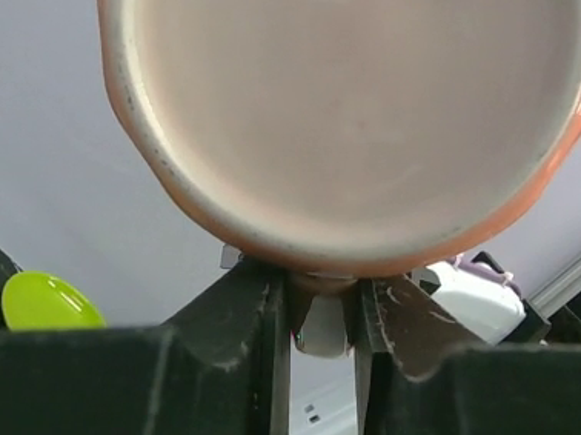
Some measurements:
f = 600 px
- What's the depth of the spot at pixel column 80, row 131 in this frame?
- 75.4 centimeters.
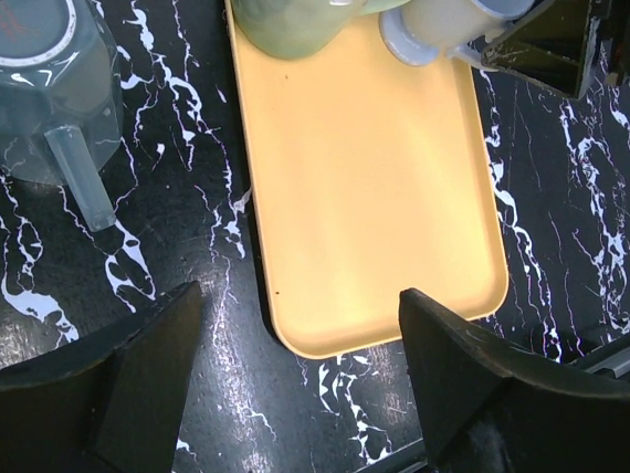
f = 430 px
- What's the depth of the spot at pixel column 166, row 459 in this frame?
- 10.9 centimeters.
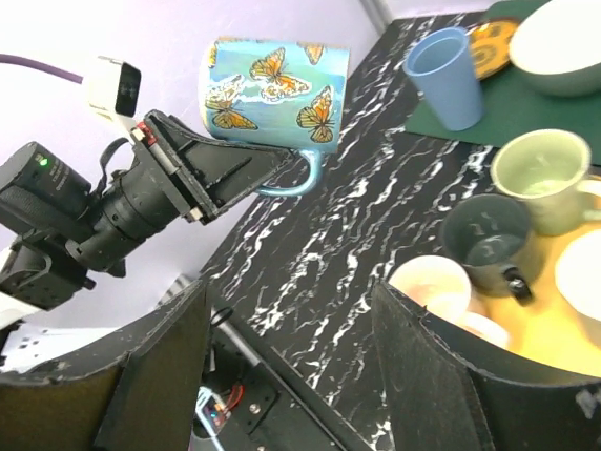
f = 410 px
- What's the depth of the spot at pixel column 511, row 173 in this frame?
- 46.4 centimeters.
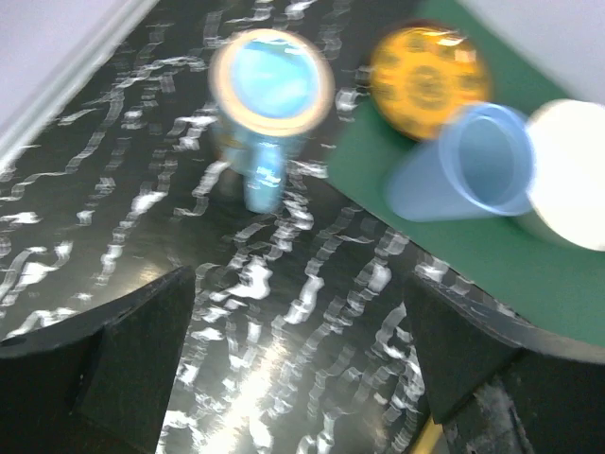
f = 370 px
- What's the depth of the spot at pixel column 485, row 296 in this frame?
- 41.0 centimeters.
